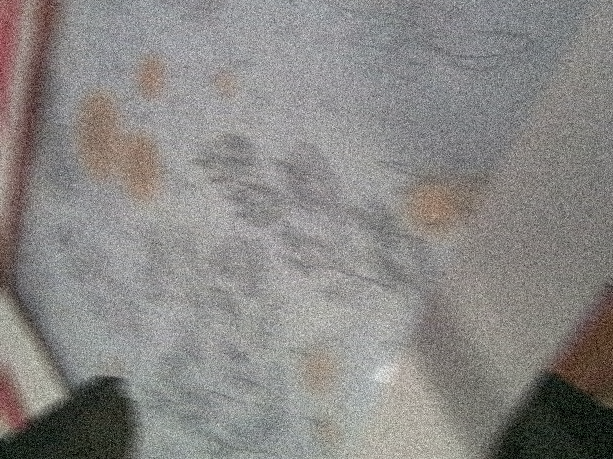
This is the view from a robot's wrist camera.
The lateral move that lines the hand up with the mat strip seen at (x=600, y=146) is 44mm right.
